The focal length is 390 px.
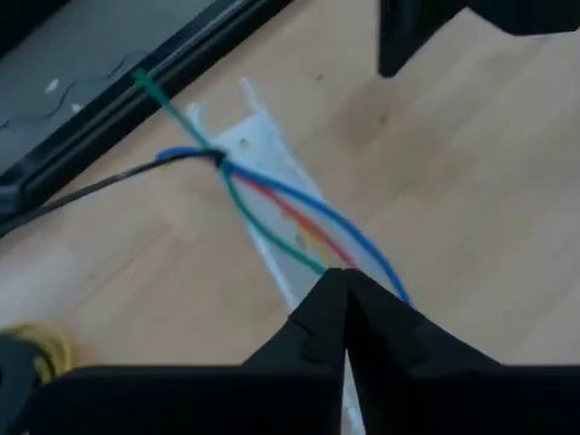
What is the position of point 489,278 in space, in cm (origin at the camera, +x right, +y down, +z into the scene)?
(13.4, 4.1, 25.2)

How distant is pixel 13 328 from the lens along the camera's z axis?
30.3cm

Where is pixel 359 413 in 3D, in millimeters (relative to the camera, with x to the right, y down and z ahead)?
(43, 122, 238)

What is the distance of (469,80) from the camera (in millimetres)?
312

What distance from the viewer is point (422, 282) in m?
0.260

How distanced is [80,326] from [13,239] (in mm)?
105

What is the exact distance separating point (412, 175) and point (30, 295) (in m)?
0.308

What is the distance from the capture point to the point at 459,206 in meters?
0.274

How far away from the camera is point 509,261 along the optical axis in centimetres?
25.4

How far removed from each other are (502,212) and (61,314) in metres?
0.332

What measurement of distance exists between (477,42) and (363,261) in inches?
8.54

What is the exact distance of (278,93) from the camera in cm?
34.1

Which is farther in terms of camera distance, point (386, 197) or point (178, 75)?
point (178, 75)

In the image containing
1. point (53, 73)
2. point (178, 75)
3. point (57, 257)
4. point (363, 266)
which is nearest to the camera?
point (363, 266)

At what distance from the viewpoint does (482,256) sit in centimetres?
25.9

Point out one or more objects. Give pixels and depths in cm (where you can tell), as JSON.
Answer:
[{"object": "yellow roll", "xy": [41, 342], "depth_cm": 28.5}, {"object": "thin black ziptie", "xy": [105, 183], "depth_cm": 33.8}, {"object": "cables", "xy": [337, 215]}]

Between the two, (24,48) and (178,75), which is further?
(24,48)

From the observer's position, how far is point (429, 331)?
6.9 cm
